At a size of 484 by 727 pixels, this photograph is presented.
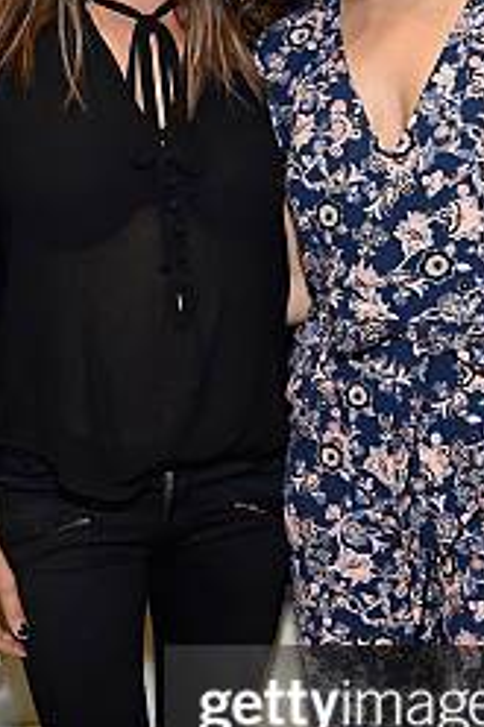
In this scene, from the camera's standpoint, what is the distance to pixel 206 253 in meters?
1.76

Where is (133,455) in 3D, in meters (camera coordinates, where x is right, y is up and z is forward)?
(-0.12, -0.10, 1.77)

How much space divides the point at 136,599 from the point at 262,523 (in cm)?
17

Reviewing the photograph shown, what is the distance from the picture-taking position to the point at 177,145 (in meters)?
1.75

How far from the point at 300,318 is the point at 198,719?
23.8 inches

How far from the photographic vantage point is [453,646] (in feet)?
5.90

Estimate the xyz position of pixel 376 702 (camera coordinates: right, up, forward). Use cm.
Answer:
(16, -40, 189)

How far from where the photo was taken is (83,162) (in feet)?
5.66

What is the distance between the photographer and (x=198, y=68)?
1778 millimetres

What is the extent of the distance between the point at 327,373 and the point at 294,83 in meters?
0.32

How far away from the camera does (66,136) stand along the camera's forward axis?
1.72m

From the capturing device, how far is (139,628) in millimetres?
1857

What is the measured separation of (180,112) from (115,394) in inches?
12.4

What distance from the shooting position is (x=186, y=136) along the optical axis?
176cm

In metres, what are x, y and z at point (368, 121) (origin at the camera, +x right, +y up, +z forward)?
(0.14, 0.26, 1.72)

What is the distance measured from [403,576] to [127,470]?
33cm

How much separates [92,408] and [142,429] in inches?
2.3

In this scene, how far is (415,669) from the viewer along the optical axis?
1849 millimetres
